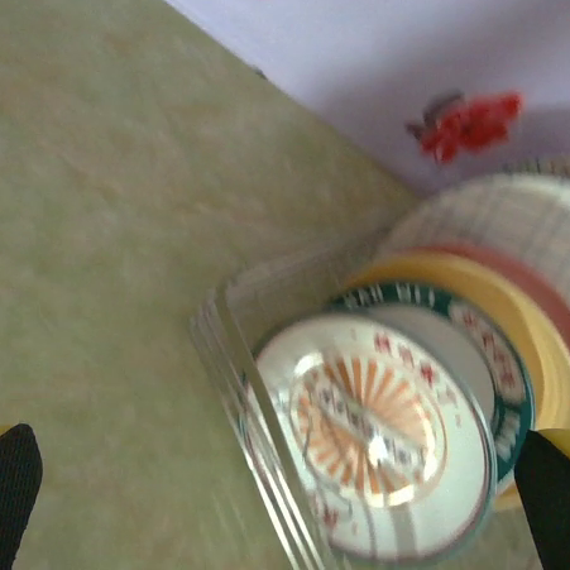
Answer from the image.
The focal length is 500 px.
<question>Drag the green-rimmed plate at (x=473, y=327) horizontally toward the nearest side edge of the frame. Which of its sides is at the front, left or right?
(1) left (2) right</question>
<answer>2</answer>
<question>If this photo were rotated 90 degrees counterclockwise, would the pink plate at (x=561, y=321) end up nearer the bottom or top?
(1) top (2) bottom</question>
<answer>1</answer>
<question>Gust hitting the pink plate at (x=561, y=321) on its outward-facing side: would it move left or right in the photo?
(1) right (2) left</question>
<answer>2</answer>
